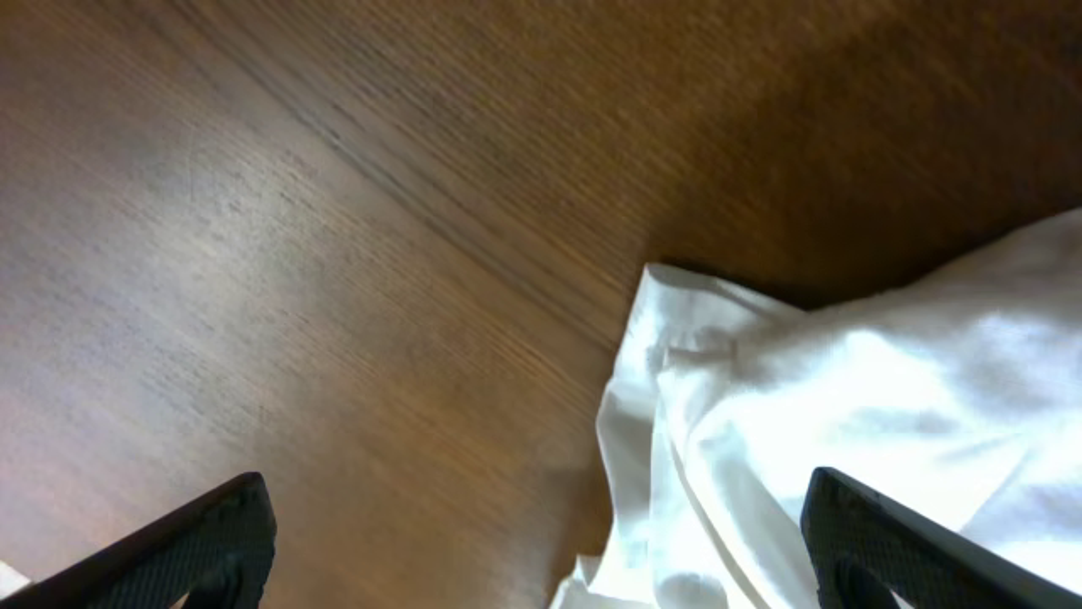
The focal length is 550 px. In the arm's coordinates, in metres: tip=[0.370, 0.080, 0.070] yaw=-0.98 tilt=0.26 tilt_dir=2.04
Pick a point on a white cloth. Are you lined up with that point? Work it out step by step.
White cloth: at (907, 388)
Where the gripper would land: (608, 316)
Offset right in the image ≈ 0.076 m
Offset up in the image ≈ -0.002 m
Image right, in the arm's axes = (cos(yaw), sin(yaw)) = (cos(-0.98), sin(-0.98)) = (0.557, -0.830)
Image up, in the arm's axes = (-sin(yaw), cos(yaw)) = (0.830, 0.557)
Move = offset right × image right + offset up × image up = 0.076 × (0.557, -0.830) + (-0.002) × (0.830, 0.557) = (0.041, -0.064) m
New position = tip + move = (0.370, 0.080) + (0.041, -0.064) = (0.411, 0.016) m
Distance to move = √(0.041² + (-0.064)²) = 0.076 m
Lined up (within 0.02 m)? 0.076 ≥ 0.02, so no
